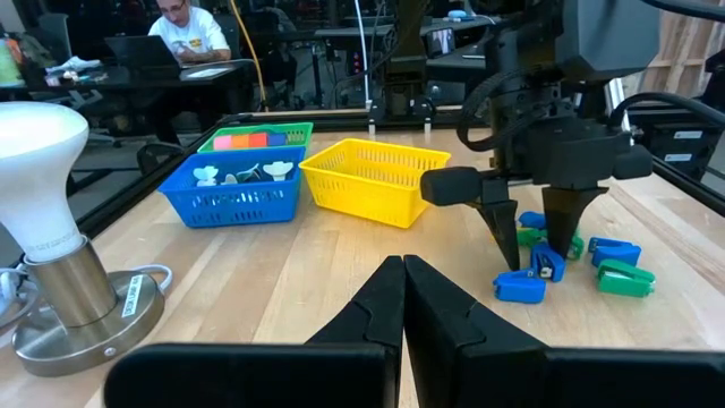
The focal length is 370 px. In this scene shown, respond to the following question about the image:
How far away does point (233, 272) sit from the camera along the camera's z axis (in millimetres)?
350

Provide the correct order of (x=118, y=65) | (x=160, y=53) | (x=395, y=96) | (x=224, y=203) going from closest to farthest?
(x=224, y=203)
(x=395, y=96)
(x=160, y=53)
(x=118, y=65)

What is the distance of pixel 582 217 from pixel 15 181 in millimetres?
485

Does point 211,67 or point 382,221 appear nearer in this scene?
point 382,221

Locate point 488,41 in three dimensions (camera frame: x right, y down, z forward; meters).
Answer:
(0.103, -0.140, 0.306)

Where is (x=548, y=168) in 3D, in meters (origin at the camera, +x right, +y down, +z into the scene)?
(0.132, -0.029, 0.263)

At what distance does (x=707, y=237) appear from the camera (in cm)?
35.9

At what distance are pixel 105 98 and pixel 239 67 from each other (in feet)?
3.01

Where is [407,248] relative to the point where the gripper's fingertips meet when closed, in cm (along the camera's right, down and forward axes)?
(3.2, 2.2, 26.1)

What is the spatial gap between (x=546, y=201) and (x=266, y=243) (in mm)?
278

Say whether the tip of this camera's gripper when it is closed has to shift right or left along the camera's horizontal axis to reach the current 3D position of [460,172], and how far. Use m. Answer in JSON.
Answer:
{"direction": "right", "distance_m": 0.066}

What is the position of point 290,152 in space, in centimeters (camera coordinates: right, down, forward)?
(-9.9, -7.3, 48.3)

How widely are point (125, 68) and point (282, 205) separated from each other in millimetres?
2418

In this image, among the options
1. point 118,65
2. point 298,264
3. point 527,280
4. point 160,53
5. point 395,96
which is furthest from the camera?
point 118,65

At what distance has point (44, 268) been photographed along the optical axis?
24.5 cm

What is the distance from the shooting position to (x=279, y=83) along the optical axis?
2995mm

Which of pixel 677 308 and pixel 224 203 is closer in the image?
pixel 677 308

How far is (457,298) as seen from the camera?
76mm

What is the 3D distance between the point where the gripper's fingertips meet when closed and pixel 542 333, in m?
0.21

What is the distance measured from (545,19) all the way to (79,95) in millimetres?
3092

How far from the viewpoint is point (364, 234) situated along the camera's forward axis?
399mm

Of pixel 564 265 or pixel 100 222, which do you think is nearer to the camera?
pixel 564 265

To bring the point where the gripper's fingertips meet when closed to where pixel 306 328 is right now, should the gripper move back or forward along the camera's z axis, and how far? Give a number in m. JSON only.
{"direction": "forward", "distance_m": 0.174}

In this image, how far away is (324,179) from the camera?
1.390 feet

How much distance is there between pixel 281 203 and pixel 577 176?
290mm

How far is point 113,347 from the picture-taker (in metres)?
0.26

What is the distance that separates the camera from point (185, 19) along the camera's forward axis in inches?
82.15
